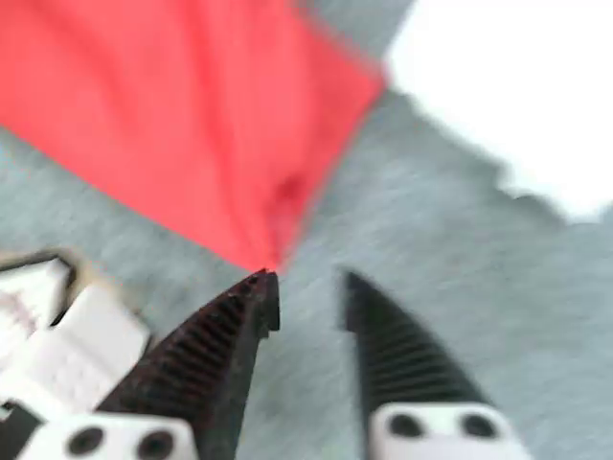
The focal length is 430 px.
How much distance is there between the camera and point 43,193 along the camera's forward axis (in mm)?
216

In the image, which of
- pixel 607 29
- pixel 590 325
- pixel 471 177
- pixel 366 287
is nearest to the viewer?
pixel 366 287

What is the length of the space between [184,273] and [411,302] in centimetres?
13.7

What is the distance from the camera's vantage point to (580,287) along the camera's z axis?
28.3cm

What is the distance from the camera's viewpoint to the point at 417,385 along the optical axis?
86 mm

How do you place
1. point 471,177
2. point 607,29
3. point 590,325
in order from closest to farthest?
point 607,29
point 471,177
point 590,325

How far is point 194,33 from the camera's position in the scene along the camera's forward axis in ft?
0.66

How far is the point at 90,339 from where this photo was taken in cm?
19.7

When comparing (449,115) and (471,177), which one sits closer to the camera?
(449,115)

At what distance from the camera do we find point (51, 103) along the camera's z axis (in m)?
0.20

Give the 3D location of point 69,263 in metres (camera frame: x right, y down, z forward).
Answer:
(-0.122, 0.020, 0.231)

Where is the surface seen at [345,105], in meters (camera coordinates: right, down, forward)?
(0.023, -0.060, 0.220)

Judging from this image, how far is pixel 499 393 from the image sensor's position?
30.5 cm

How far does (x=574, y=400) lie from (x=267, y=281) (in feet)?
0.99

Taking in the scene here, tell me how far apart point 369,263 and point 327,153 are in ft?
0.23

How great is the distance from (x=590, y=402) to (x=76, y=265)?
0.36 m

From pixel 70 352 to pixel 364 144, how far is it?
0.17 m

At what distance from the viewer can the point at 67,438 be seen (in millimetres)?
71

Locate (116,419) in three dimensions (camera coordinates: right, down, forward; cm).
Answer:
(-3.1, 3.3, 7.5)

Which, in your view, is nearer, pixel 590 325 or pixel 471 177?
pixel 471 177

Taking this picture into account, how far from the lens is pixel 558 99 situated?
0.21 m

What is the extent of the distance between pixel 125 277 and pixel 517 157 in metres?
0.22

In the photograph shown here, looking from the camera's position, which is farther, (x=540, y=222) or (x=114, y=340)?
(x=540, y=222)
